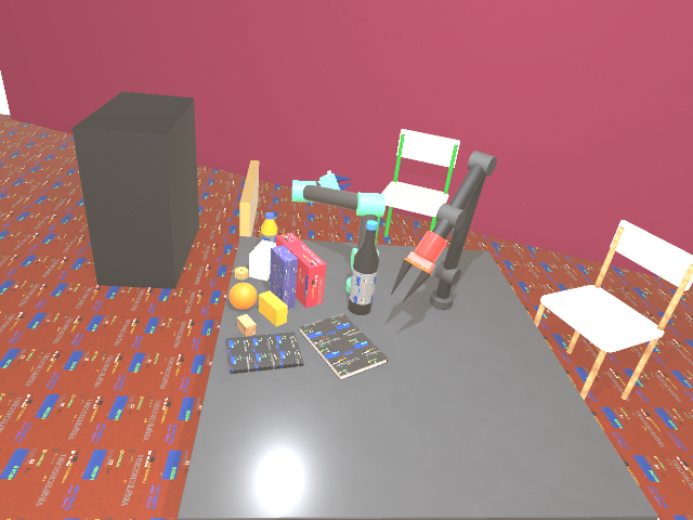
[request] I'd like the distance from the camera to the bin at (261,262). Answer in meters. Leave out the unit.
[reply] 1.65
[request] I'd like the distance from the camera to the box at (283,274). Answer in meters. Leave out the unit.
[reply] 1.48
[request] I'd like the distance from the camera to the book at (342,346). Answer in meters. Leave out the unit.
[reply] 1.41
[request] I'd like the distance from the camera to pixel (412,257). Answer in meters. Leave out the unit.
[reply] 1.41
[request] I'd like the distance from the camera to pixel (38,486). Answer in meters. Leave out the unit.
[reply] 1.89
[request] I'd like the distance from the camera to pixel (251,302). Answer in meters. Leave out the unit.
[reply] 1.50
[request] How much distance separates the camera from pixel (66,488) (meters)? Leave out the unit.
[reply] 1.90
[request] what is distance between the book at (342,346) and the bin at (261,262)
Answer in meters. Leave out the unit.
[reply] 0.42
